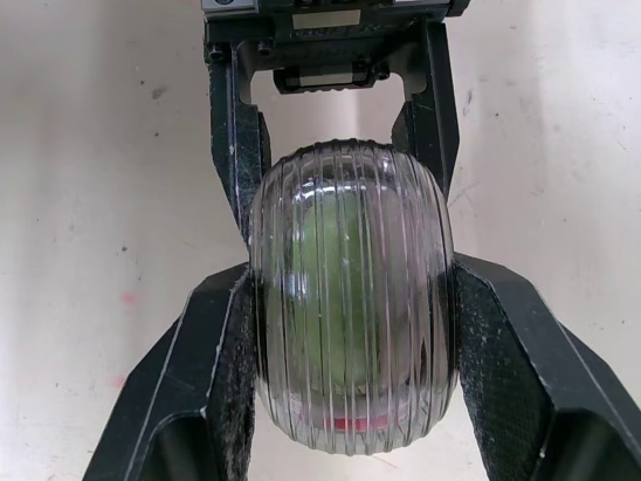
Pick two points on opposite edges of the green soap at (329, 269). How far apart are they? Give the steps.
True span: about 3.7 cm
Opposite edges: (324, 196), (338, 386)
Apparent span = sqrt((338 - 324)^2 + (386 - 196)^2) = 191 px
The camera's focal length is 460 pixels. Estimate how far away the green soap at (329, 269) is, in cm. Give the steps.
Distance from the camera = focal length * true span / apparent span = 460 * 3.7 / 191 = 8.9 cm
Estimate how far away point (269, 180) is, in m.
0.106
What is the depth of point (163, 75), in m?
0.216
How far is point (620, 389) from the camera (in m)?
0.061
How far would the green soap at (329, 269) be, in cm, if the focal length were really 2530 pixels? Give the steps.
Distance from the camera = focal length * true span / apparent span = 2530 * 3.7 / 191 = 49.0 cm
